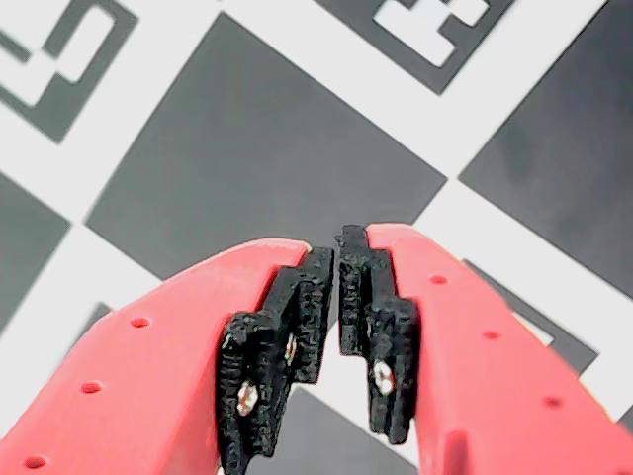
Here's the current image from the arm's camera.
the spot at pixel (111, 76) range from camera:
17.2 cm.
camera range to the spot at pixel (357, 170):
16.7 cm.
the spot at pixel (197, 127) range from camera:
17.1 cm.
estimated depth of the spot at pixel (328, 437):
18.6 cm.
the spot at pixel (608, 97) camera range:
15.0 cm.
